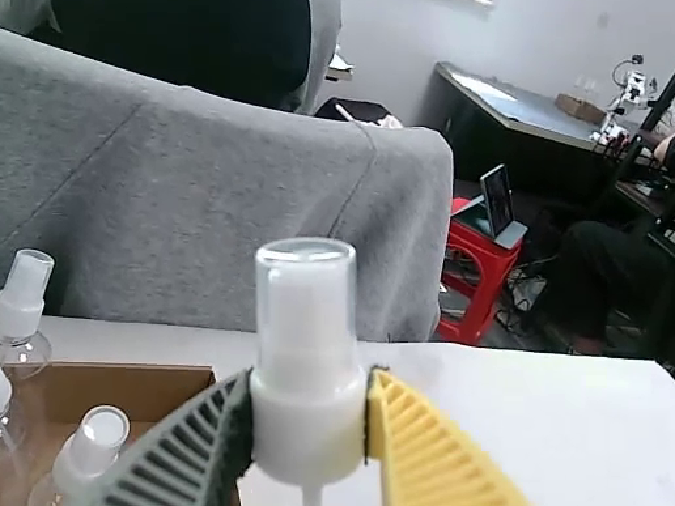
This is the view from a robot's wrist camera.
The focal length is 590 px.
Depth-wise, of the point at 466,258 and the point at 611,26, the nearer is the point at 466,258.
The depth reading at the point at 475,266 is 1.85 m.
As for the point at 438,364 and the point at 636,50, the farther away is the point at 636,50.
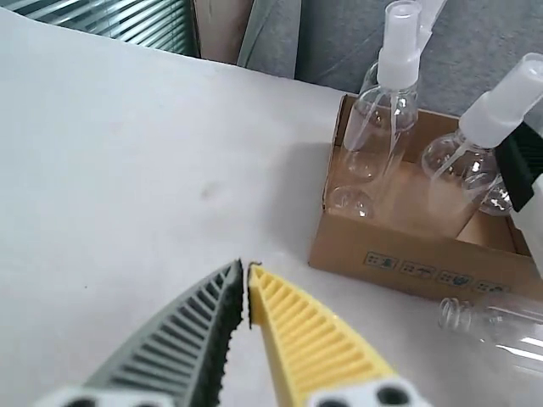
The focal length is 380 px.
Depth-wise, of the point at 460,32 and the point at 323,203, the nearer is the point at 323,203.
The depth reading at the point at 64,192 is 0.27 m.
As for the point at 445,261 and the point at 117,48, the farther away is the point at 117,48.
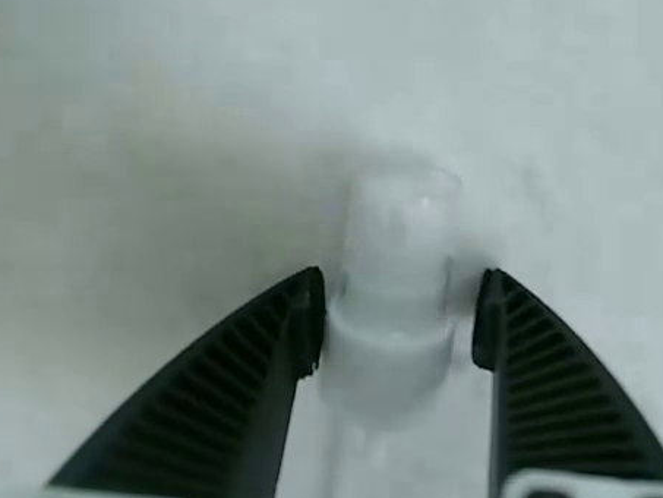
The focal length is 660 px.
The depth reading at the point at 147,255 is 0.15 m.
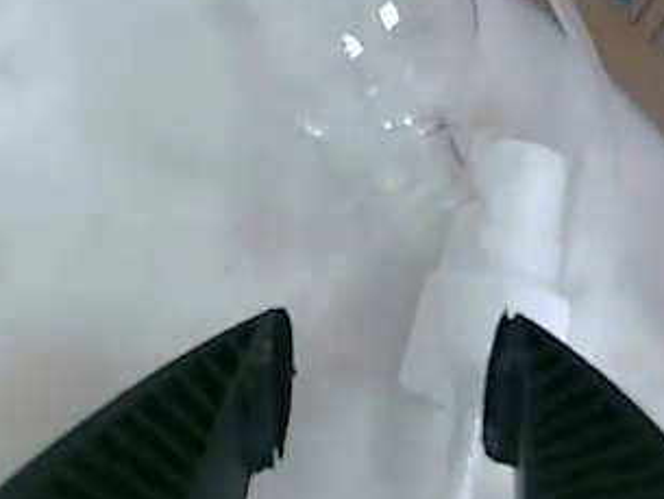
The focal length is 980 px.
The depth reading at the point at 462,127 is 0.17 m.
